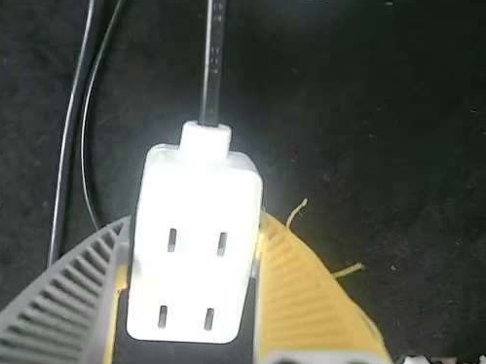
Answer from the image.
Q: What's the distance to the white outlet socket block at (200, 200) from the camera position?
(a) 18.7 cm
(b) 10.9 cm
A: (b) 10.9 cm
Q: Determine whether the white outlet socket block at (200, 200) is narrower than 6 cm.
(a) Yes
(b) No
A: (a) Yes
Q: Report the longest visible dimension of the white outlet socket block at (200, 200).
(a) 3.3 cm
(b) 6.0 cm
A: (b) 6.0 cm
